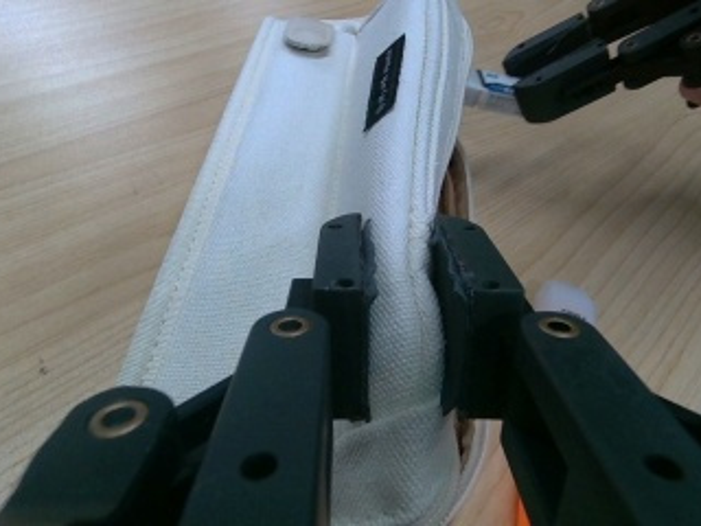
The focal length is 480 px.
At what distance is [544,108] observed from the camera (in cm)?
21.4

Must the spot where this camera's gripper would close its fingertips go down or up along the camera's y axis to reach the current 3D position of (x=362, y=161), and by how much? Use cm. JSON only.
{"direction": "up", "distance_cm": 3.4}

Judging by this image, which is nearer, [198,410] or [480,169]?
[198,410]

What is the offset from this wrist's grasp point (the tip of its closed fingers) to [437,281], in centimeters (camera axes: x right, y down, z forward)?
(0.4, 0.2, -1.0)

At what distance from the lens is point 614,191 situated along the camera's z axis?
0.867 feet

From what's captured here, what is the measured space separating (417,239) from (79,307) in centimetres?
12.7

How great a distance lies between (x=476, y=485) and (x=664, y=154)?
256mm

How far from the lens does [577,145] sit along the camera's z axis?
28.2cm

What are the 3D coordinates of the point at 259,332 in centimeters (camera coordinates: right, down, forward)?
(-1.4, 1.1, 7.5)

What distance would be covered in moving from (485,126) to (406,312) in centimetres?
21.2

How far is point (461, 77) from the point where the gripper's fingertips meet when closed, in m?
0.090

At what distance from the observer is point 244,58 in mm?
267

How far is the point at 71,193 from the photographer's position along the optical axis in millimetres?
195

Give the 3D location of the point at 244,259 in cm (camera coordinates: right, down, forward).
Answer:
(-4.0, -0.1, 18.2)

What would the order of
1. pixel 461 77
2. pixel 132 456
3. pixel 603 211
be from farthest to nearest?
pixel 603 211 > pixel 461 77 > pixel 132 456

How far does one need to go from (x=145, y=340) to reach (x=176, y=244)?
1.54 inches

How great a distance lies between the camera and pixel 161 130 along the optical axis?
224 millimetres

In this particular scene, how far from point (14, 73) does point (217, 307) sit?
0.163 meters

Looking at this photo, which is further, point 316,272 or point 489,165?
point 489,165

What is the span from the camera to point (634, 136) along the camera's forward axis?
30.1 centimetres

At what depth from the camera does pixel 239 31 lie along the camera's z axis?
281mm

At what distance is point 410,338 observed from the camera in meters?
0.095

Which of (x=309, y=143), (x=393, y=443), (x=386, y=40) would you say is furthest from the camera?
(x=309, y=143)

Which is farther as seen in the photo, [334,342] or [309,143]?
[309,143]

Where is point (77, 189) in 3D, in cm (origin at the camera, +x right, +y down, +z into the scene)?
(-11.1, -3.0, 19.6)

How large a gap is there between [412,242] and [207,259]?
0.330 ft

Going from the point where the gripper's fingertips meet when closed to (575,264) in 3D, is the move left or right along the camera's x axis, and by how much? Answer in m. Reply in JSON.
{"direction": "right", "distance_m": 0.095}
